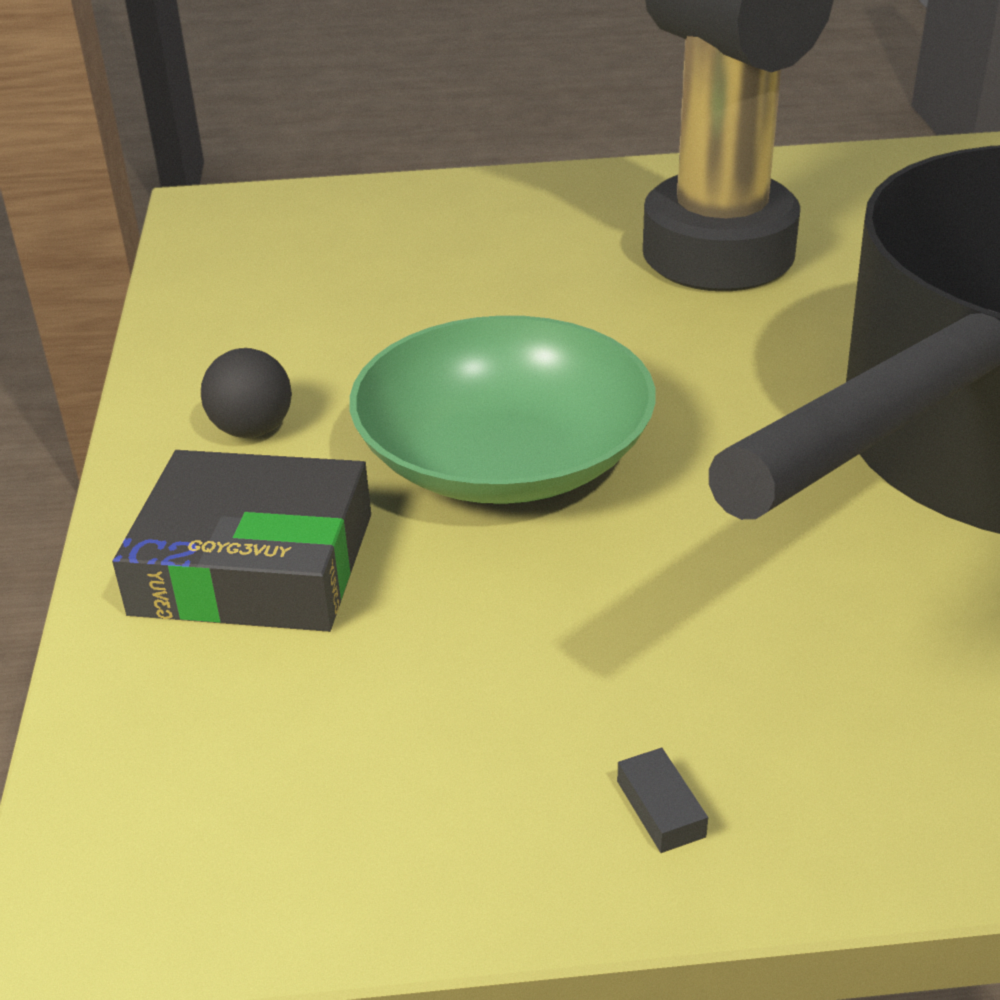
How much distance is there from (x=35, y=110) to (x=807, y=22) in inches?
52.92

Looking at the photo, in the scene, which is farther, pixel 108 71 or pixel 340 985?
pixel 108 71

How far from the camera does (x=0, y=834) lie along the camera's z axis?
442 mm

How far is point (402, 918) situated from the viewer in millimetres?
413

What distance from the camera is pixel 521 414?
2.027ft

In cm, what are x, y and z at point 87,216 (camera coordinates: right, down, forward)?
(-54.9, -37.7, 183.0)

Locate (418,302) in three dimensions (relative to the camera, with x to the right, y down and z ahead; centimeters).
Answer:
(-4.2, -10.2, 71.0)

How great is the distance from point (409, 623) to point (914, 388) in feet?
0.66

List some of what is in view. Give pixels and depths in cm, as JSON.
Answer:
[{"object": "block", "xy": [662, 800], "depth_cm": 43.3}, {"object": "ball", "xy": [246, 392], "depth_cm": 59.0}]

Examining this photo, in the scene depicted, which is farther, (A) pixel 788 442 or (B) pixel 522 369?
(B) pixel 522 369

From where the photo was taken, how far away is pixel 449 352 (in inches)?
24.73

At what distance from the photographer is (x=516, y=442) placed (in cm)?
60.1

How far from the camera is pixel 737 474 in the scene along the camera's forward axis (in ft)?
1.27

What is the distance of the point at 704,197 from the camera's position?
2.281ft

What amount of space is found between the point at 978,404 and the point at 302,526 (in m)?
0.26

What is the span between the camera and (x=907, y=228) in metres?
0.62

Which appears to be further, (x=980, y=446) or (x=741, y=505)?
(x=980, y=446)

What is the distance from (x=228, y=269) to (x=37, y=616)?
4.290 ft
